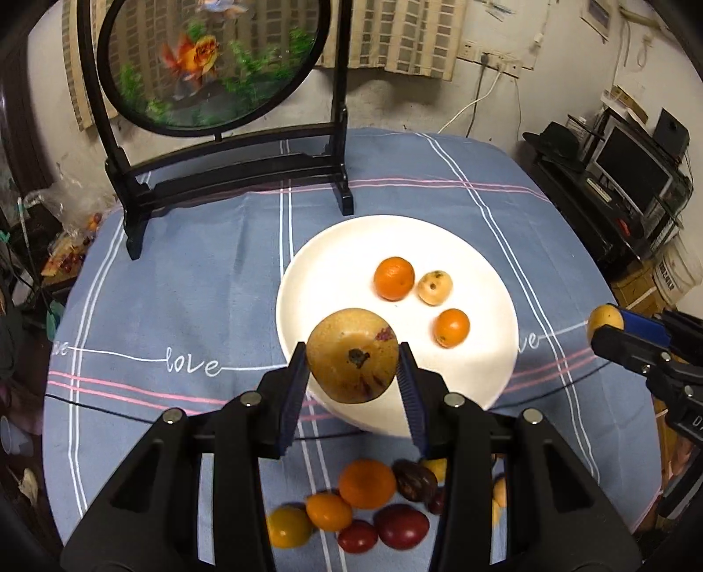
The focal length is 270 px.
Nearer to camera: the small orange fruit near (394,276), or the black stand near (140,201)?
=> The small orange fruit.
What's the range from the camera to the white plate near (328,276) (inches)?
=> 12 inches.
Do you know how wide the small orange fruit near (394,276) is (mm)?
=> 42 millimeters.
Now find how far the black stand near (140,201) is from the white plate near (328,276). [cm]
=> 33 centimeters.
